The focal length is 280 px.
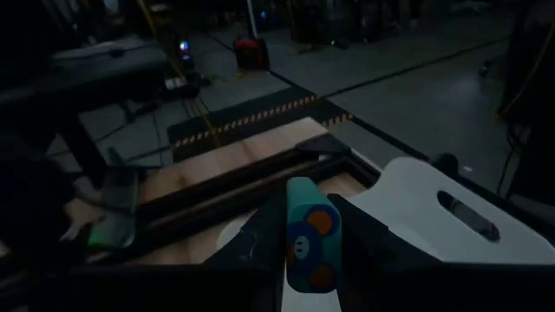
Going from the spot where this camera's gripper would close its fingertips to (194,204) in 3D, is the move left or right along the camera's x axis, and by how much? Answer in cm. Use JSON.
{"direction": "left", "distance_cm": 12.1}

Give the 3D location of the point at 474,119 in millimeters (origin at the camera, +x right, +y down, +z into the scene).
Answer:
(1466, -290, 2106)

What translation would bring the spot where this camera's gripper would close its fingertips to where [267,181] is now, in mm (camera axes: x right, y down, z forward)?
(-27, 14, 273)

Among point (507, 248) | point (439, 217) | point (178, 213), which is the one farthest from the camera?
point (178, 213)

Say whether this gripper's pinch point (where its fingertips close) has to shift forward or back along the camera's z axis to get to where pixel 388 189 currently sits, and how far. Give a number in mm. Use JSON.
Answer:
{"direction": "forward", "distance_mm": 159}

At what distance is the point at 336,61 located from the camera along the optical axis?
12.239ft

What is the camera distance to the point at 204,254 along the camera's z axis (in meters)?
0.313

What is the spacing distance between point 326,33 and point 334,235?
15.873ft

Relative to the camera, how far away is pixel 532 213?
1.346m

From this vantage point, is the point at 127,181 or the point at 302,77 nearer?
the point at 127,181

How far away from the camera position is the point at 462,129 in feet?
6.645

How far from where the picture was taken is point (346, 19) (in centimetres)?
434.9

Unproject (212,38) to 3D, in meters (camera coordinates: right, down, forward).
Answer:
(-1.255, -2.198, 5.184)

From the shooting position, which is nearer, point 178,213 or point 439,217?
point 439,217

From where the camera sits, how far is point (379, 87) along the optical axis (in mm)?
2868

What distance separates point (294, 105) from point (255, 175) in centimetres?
244.6

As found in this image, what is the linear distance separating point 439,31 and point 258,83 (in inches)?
113.85

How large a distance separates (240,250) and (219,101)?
3240mm

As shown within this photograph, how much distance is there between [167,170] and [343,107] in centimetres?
233.6

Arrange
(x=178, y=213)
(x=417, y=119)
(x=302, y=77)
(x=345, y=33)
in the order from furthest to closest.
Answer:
1. (x=345, y=33)
2. (x=302, y=77)
3. (x=417, y=119)
4. (x=178, y=213)

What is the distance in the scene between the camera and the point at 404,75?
300.4 cm

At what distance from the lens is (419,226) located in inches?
10.16

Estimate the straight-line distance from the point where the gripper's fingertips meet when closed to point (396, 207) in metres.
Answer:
0.188

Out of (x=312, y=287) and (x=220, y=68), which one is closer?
(x=312, y=287)

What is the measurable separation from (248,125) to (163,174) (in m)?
2.129

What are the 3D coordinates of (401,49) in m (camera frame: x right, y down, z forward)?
(1.618, -1.444, 3.753)

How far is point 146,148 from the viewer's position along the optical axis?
239.4 centimetres
